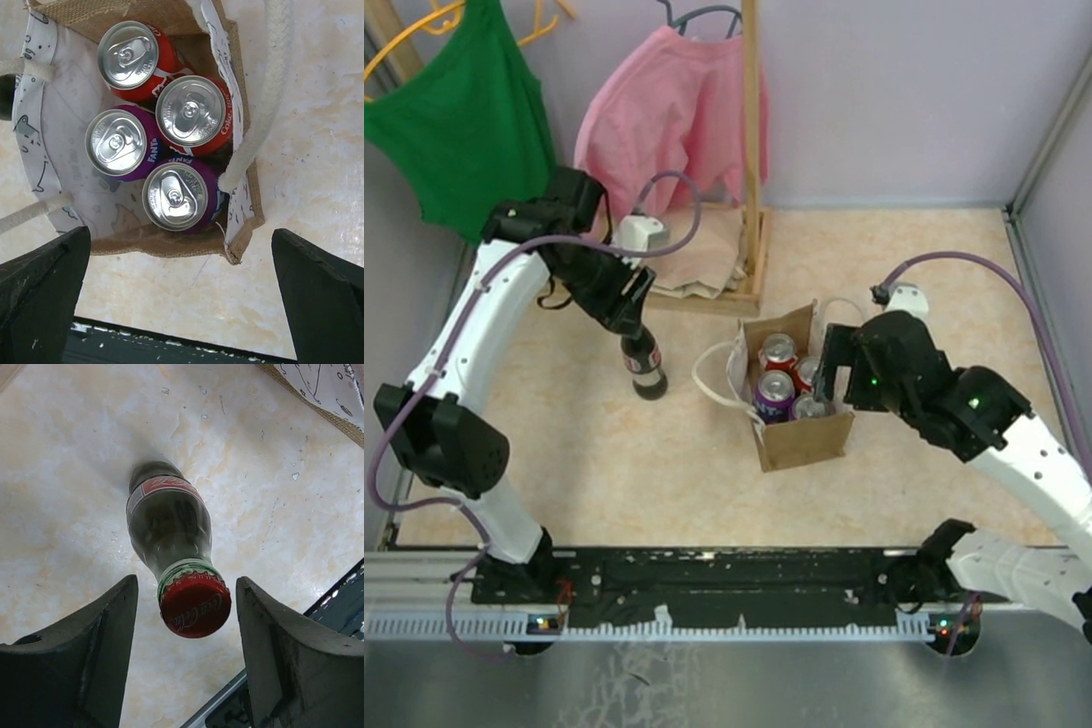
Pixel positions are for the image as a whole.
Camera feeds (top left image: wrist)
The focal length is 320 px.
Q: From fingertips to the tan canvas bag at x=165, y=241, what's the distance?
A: 0.092 metres
